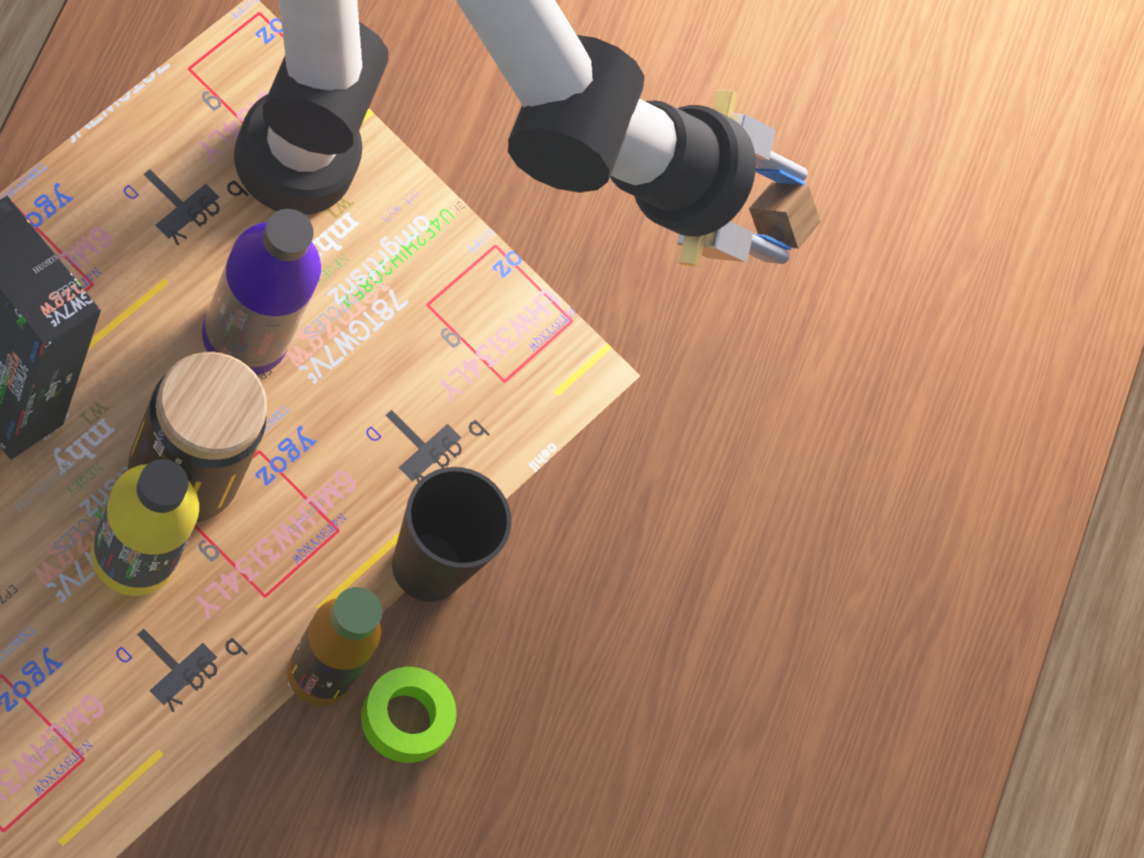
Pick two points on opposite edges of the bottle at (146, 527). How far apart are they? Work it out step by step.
Actual span ~ 5.4 cm
Edges: (104, 509), (185, 544)
Apparent span = sqrt((185 - 104)**2 + (544 - 509)**2) = 88 px
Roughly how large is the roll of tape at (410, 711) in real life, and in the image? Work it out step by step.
Actual span ~ 6.1 cm
Edges: (379, 752), (436, 677)
Apparent span = sqrt((436 - 379)**2 + (752 - 677)**2) = 94 px
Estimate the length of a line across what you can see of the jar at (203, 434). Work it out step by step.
Actual span ~ 7.2 cm
Edges: (147, 408), (253, 457)
Apparent span = sqrt((253 - 147)**2 + (457 - 408)**2) = 117 px
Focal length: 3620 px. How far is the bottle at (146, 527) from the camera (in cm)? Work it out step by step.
Distance = focal length * actual span / apparent span = 3620 * 5.4 / 88 = 222.1 cm
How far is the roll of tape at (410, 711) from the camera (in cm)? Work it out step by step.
Distance = focal length * actual span / apparent span = 3620 * 6.1 / 94 = 234.9 cm
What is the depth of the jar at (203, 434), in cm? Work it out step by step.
Distance = focal length * actual span / apparent span = 3620 * 7.2 / 117 = 222.8 cm
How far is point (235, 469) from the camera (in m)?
2.255
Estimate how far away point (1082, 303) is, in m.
2.563
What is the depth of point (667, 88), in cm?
254.5
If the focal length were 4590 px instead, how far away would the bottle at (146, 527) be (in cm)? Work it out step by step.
Distance = focal length * actual span / apparent span = 4590 * 5.4 / 88 = 281.7 cm
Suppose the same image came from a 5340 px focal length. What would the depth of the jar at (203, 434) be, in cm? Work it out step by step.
Distance = focal length * actual span / apparent span = 5340 * 7.2 / 117 = 328.6 cm
